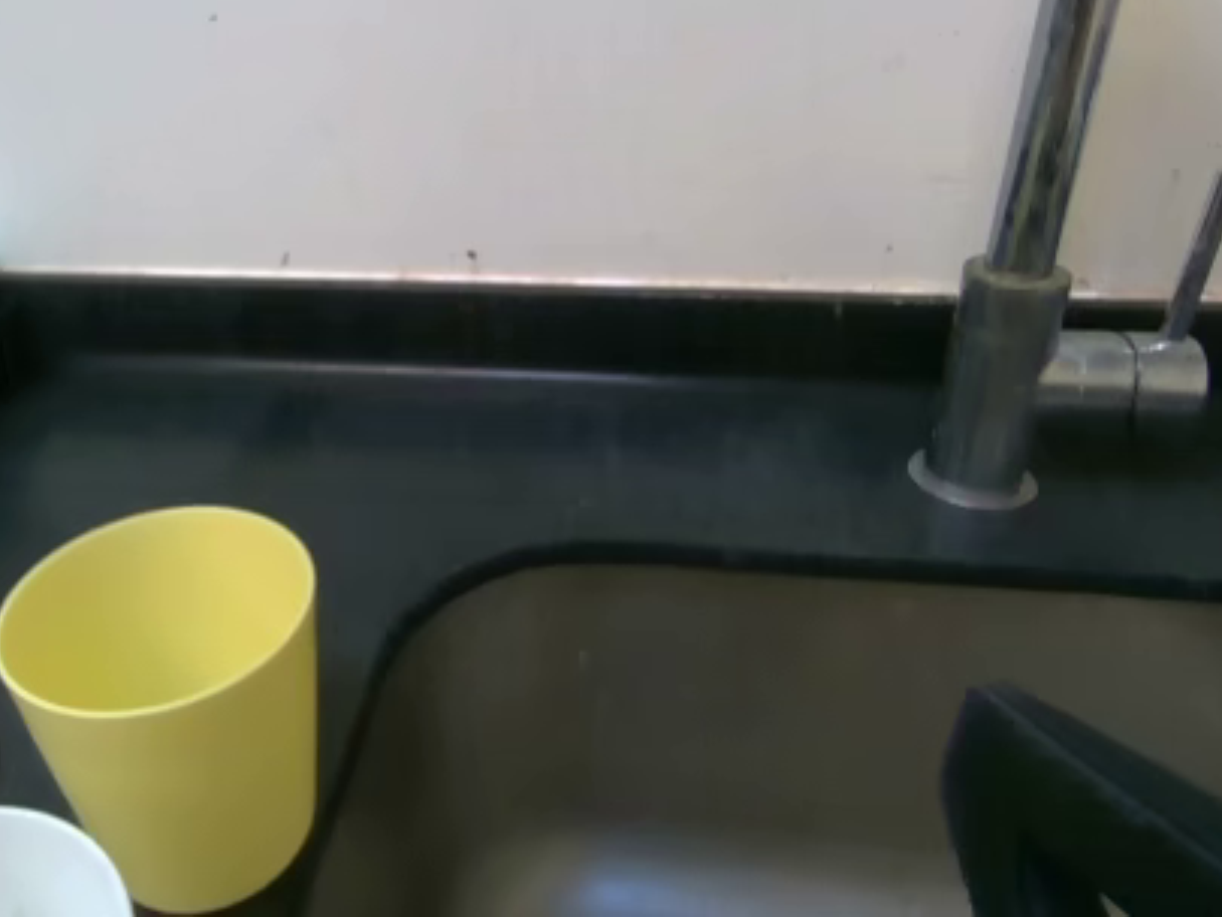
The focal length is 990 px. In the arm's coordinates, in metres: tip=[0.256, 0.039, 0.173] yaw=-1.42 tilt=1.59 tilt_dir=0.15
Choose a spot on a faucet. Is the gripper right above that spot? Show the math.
Faucet: at (1027, 191)
Where the gripper would land: below the image
Offset right in the image ≈ 0.202 m
Offset up in the image ≈ 0.299 m
Image right, in the arm's axes = (cos(yaw), sin(yaw)) = (cos(-1.42), sin(-1.42)) = (0.150, -0.989)
Image up, in the arm's axes = (-sin(yaw), cos(yaw)) = (0.989, 0.150)
Move = offset right · image right + offset up · image up = 0.202 · (0.150, -0.989) + 0.299 · (0.989, 0.150) = (0.326, -0.155) m
Goal = tip + move = (0.256, 0.039) + (0.326, -0.155) = (0.582, -0.116) m
Length of the move = √(0.326² + (-0.155)²) = 0.361 m
Lined up (within 0.02 m)? 0.361 ≥ 0.02, so no
